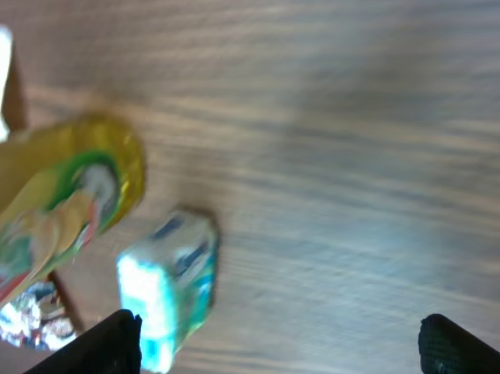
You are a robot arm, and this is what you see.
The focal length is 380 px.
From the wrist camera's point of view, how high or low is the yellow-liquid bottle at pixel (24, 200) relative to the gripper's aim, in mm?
up by 11 millimetres
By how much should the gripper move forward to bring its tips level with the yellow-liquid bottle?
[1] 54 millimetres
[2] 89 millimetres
1
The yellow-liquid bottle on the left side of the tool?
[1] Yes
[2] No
1
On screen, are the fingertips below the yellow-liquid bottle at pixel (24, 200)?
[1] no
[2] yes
2
